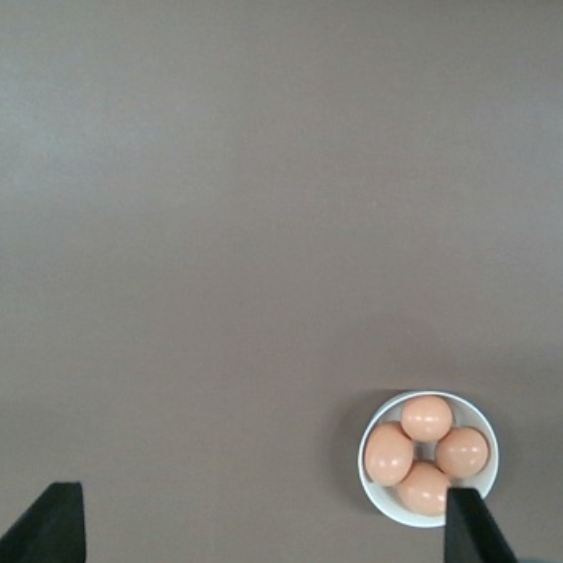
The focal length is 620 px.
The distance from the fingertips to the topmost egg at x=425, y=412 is 0.368 m.
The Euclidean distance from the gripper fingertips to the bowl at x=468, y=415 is 0.401 m.
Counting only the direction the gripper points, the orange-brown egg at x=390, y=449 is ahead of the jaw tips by 0.337 m.
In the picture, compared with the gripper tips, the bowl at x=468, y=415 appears higher.
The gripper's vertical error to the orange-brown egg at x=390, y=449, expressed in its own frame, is 0.125 m down.
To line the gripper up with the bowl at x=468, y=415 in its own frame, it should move 0.150 m right and 0.103 m down.
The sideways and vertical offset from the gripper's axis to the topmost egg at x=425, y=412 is 0.109 m right and 0.094 m down.
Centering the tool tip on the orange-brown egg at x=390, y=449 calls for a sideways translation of 0.081 m right.
